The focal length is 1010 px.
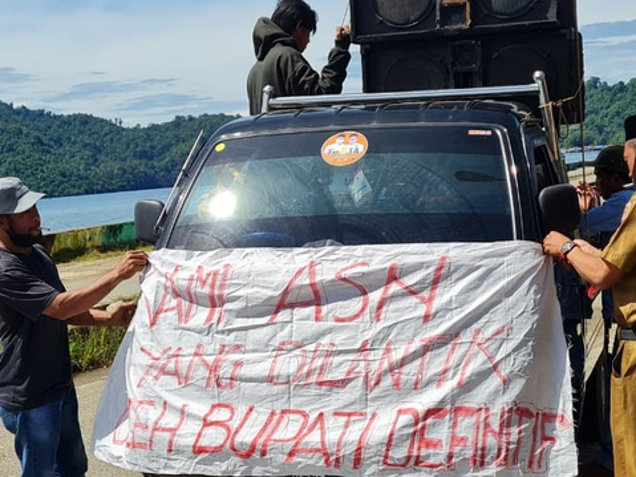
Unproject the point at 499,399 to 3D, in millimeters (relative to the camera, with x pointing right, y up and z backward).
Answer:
(706, -623, -3887)

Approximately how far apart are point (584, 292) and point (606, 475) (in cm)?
120

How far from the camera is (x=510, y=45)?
8.34 meters

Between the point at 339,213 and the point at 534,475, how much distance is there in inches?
65.2

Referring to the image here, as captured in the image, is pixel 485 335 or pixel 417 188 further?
pixel 417 188

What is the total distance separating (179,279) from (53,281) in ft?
2.52

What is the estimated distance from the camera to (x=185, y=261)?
15.2 ft

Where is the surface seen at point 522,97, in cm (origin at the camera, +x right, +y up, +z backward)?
(142, 97, -693)

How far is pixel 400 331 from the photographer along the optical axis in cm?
412

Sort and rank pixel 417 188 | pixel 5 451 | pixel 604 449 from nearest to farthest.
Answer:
1. pixel 417 188
2. pixel 604 449
3. pixel 5 451

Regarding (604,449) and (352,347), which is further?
(604,449)

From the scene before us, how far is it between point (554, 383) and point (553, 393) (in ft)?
0.16

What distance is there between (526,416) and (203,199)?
206cm

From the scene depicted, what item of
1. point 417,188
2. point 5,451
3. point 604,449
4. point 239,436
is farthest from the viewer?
point 5,451

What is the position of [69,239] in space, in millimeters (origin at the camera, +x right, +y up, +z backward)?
(-5969, -32, -24374)

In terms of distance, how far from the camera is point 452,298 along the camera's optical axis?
4.18 m

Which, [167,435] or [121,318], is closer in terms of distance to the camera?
[167,435]

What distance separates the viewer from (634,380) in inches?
172

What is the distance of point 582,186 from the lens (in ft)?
20.9

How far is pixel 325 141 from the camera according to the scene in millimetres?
5141

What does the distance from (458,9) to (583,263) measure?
14.9 ft

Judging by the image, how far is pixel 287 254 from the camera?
4.46 meters

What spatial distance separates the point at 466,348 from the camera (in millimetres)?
4024
